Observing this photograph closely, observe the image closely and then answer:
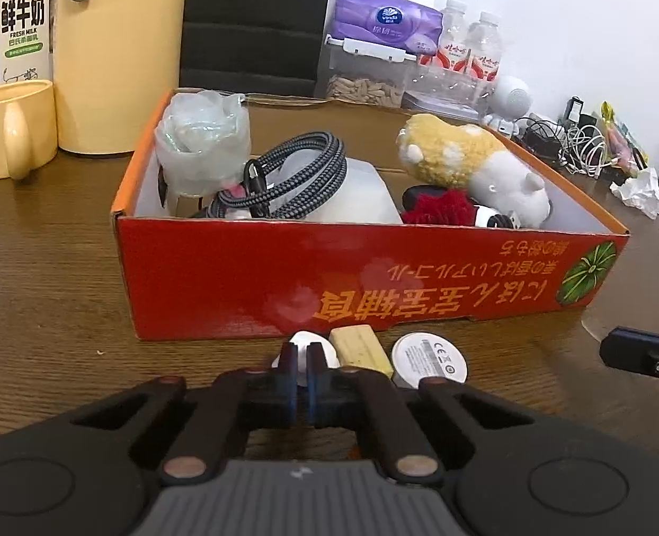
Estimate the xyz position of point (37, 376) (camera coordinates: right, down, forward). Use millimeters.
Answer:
(-134, 52, 141)

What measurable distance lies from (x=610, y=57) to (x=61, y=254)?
39.26 inches

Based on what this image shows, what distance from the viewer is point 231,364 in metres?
0.176

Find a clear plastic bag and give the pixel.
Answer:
(199, 144)

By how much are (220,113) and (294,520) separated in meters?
0.203

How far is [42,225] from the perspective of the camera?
0.750ft

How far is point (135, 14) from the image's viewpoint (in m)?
0.269

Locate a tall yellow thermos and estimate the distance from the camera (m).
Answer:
[120, 33], 0.270 m

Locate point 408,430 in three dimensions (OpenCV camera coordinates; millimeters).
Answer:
(16, 32, 73)

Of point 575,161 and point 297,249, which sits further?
point 575,161

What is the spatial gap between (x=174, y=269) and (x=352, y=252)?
74 mm

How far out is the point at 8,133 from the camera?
8.81 inches

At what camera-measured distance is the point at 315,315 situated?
0.188 metres

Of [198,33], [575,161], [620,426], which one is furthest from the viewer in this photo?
[575,161]

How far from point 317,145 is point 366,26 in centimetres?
30.0

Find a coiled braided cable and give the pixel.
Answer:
(297,180)

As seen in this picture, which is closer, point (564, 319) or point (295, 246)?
point (295, 246)

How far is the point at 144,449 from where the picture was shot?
0.214 feet

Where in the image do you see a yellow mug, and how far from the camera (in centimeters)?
(14, 133), 22.7 centimeters

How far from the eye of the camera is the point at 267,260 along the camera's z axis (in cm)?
15.9

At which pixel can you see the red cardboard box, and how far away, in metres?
(358,282), 0.180 metres

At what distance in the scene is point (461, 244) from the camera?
182 mm
